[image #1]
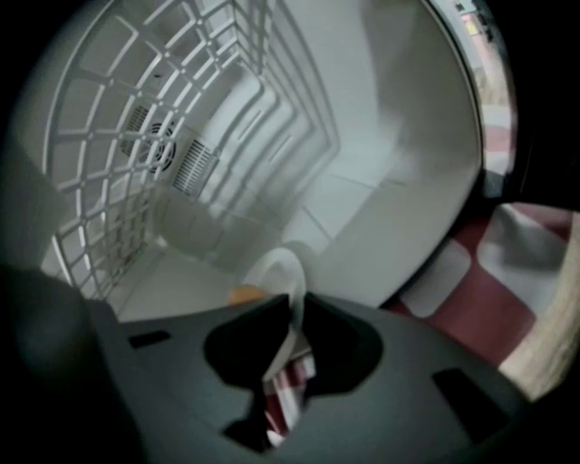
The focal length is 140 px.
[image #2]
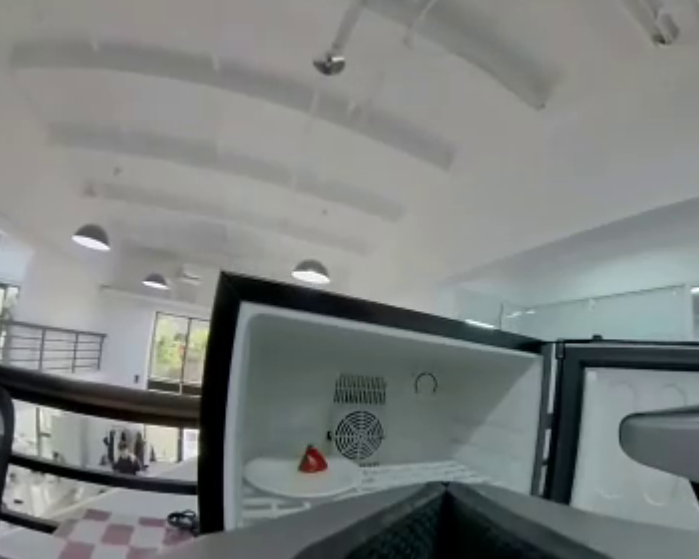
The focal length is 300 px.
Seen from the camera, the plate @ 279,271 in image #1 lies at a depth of 6 inches.
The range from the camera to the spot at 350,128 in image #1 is 5 inches.
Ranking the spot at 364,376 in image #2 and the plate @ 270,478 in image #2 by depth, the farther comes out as the spot at 364,376 in image #2.
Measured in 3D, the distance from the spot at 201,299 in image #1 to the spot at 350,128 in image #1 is 14 inches.
